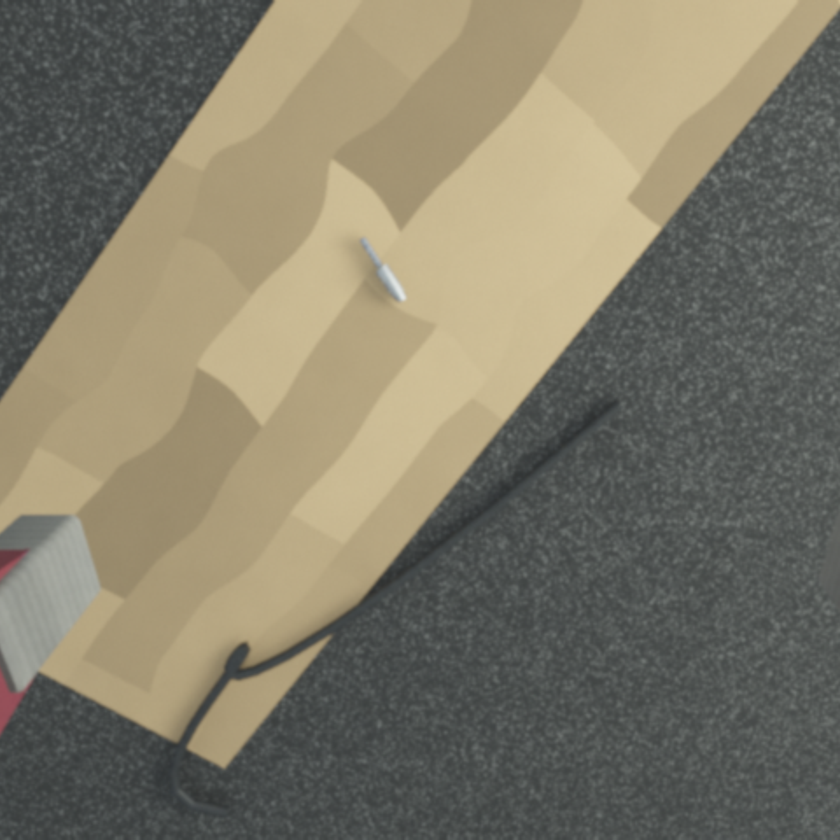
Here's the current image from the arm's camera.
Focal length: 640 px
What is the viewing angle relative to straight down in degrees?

14

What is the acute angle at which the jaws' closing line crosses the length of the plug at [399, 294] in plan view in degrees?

58

